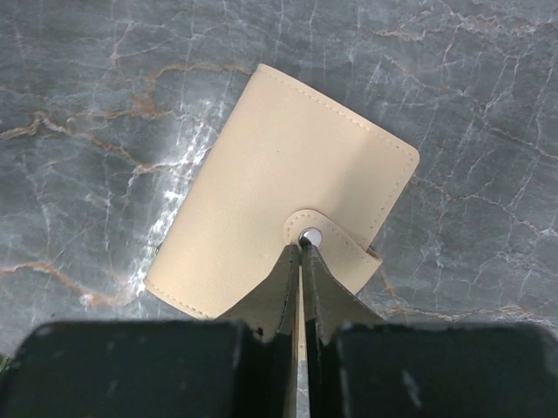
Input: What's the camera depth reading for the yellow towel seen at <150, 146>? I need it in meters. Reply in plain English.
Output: I can't see the yellow towel here.
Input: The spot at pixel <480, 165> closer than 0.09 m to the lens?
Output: no
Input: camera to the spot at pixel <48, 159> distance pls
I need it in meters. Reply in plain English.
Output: About 0.172 m from the camera.
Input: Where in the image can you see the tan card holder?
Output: <277, 196>
